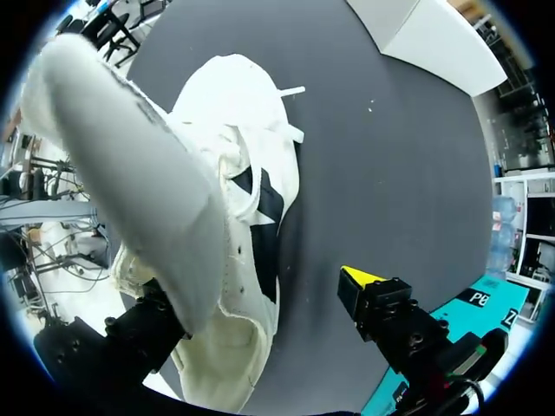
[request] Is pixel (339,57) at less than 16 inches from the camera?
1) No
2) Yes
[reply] 2
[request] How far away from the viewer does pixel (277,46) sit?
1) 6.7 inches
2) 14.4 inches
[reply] 1
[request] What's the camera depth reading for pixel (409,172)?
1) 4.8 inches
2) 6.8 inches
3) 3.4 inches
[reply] 2
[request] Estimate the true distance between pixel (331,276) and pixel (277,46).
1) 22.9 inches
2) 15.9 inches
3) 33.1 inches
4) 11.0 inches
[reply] 4
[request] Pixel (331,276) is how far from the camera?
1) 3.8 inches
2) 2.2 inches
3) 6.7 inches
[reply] 3
